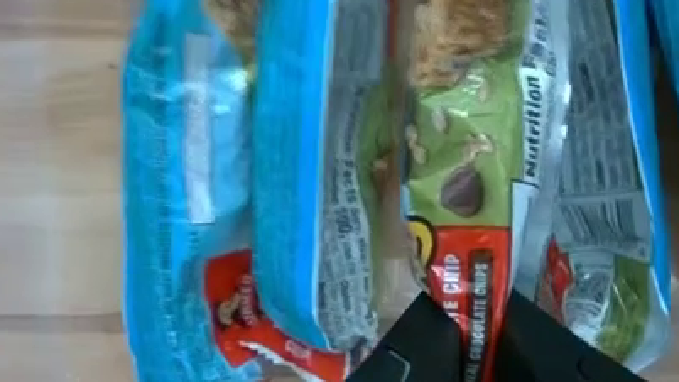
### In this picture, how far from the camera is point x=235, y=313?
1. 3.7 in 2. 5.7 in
2

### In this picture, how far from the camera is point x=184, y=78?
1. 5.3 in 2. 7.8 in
1

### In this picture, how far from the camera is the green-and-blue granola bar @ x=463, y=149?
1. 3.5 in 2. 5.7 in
1

